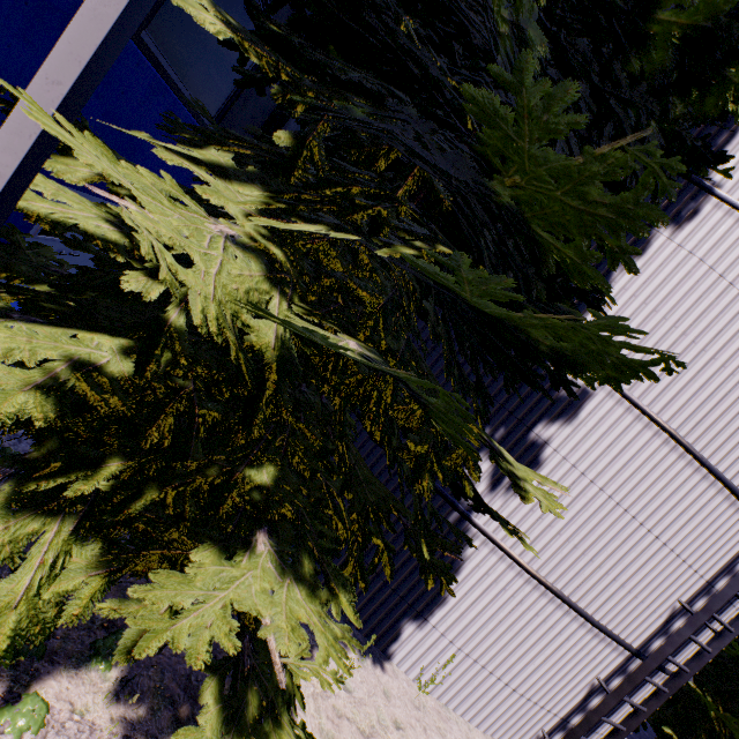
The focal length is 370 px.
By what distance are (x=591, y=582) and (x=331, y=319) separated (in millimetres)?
6320

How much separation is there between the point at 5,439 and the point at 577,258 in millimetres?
6822

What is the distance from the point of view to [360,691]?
5.42m

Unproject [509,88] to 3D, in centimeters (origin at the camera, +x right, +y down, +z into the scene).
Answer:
(72, -144, 189)

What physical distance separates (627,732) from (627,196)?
358 inches

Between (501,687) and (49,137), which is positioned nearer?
(49,137)

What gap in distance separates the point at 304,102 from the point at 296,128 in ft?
48.0

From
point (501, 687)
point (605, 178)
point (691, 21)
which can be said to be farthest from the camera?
point (501, 687)

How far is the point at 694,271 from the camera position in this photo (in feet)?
18.3

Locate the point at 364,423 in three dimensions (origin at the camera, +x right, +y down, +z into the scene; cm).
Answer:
(-5, 49, 334)

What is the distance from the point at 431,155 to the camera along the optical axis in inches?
119

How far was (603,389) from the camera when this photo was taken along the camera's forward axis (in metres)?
5.79

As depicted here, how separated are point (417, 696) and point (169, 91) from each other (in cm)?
1166

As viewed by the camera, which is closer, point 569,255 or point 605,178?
point 605,178

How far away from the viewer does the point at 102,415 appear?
11.6 ft

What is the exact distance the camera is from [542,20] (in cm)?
357

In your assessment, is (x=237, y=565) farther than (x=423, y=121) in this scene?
Yes

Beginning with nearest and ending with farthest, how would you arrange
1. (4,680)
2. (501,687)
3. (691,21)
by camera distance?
1. (691,21)
2. (4,680)
3. (501,687)

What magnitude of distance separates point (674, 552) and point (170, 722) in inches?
291

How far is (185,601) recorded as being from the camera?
7.63 feet

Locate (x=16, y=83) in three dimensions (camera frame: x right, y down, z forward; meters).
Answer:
(-4.37, -3.54, 4.58)

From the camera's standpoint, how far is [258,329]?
2336 mm

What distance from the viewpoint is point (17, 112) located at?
225 cm
